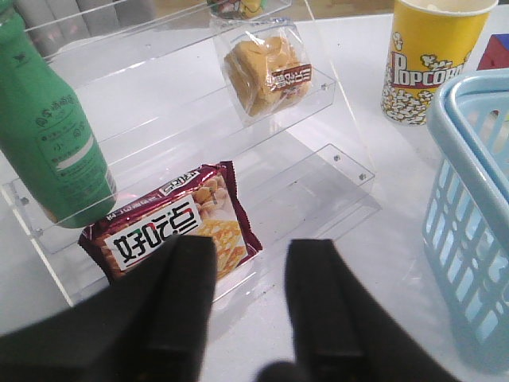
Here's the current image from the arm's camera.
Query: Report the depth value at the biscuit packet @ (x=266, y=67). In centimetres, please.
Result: approx. 39.4 centimetres
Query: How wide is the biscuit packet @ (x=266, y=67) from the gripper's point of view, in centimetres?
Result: approx. 9.1 centimetres
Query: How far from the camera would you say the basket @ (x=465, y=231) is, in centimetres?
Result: approx. 32.7 centimetres
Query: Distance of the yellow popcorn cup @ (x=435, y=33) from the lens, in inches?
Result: approx. 18.4 inches
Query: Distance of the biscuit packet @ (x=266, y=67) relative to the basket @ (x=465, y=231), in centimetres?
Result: approx. 23.6 centimetres
